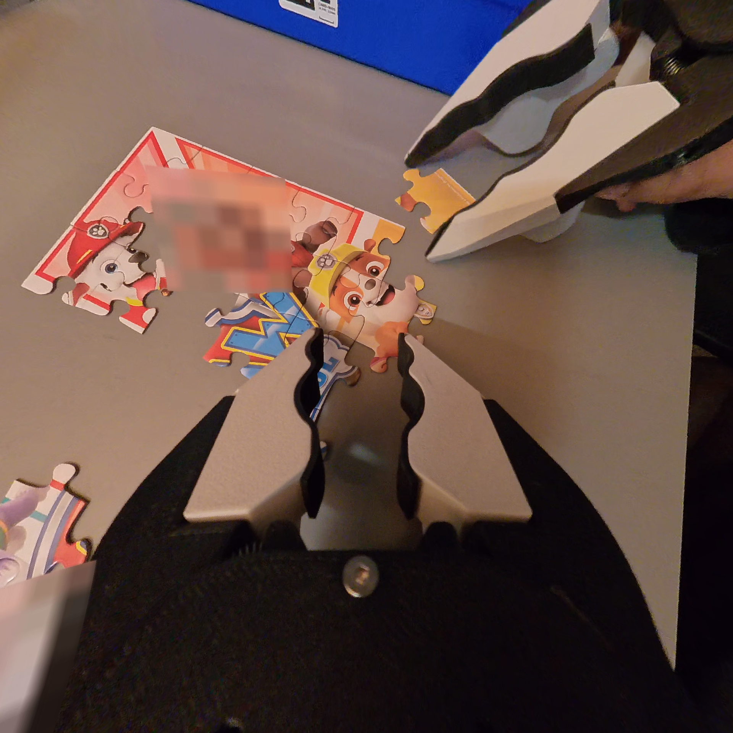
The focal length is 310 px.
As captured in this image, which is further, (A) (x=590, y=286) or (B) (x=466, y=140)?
(B) (x=466, y=140)

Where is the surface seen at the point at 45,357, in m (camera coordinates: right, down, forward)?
(-0.154, -0.004, 0.147)

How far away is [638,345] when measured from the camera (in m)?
0.172

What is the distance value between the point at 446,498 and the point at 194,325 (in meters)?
0.147

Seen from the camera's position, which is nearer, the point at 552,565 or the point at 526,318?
the point at 552,565

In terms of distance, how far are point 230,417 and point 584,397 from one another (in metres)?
0.171

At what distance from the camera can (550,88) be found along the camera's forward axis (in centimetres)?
15.1

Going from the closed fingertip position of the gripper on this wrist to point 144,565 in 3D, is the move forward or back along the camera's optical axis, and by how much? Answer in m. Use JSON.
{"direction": "back", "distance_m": 0.098}

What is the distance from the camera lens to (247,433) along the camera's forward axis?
0.081 m

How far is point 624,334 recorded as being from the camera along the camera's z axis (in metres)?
0.174

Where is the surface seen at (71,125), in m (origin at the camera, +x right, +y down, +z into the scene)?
(-0.174, -0.143, 0.182)

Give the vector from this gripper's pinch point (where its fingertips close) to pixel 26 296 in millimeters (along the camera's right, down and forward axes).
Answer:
(-170, -21, 1)

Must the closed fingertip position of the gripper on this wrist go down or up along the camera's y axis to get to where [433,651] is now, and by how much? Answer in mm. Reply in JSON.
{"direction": "down", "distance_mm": 54}

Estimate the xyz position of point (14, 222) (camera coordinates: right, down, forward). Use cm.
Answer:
(-18.7, -7.6, 16.3)

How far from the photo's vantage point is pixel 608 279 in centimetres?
18.2

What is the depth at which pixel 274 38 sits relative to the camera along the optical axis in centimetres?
21.3

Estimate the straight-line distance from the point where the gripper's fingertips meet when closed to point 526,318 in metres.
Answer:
0.092

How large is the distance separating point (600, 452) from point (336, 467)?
0.133m

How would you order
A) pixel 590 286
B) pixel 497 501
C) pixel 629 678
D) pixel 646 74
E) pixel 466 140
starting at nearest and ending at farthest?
1. pixel 629 678
2. pixel 497 501
3. pixel 646 74
4. pixel 590 286
5. pixel 466 140

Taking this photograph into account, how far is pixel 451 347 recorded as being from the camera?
0.164 meters

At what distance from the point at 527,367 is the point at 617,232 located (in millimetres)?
113

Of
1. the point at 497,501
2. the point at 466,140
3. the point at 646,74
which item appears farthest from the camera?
the point at 466,140

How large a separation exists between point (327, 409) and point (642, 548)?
162mm

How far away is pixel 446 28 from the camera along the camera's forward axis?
176 millimetres

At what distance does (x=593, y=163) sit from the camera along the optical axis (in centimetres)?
11.8

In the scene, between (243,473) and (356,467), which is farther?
(356,467)

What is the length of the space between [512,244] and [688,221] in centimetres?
10.5
